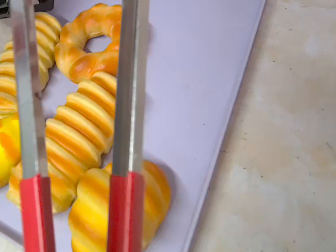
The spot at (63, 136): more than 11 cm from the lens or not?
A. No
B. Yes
B.
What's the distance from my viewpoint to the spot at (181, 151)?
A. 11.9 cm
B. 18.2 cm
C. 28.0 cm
C.
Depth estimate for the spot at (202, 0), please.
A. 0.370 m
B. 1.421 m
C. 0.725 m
A.
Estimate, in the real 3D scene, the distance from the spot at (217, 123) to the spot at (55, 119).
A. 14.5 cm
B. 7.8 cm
A.
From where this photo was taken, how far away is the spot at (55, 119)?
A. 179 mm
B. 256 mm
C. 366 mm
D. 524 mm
B.
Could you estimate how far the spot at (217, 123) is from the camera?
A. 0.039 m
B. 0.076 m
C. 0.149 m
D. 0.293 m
D.
